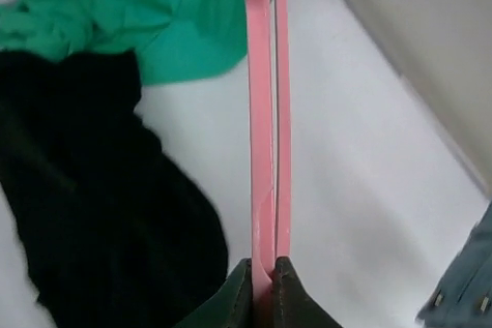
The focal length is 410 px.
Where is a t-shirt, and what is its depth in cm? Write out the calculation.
Position in the image: (105, 201)
Edge pixels: (16, 223), (161, 145)
Size in pixels = √((161 - 16)² + (223 - 145)²) = 165 px
True size ≈ 18.1 cm
Depth = focal length × true size / size in pixels = 410 × 18.1 / 165 = 45.0 cm
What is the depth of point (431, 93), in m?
0.674
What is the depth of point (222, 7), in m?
0.534
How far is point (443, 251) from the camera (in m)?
0.582
